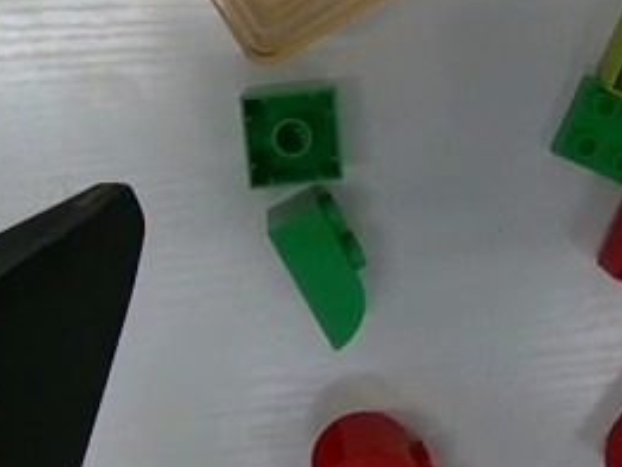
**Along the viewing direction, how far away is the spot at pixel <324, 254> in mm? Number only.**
311

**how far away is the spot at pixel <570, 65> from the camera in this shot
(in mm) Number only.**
330

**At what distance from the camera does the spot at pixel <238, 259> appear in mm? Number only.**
342

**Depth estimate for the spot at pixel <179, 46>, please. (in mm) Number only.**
322

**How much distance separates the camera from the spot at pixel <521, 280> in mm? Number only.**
350

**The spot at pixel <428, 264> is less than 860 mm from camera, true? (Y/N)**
Y.

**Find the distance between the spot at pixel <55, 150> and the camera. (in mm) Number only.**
329

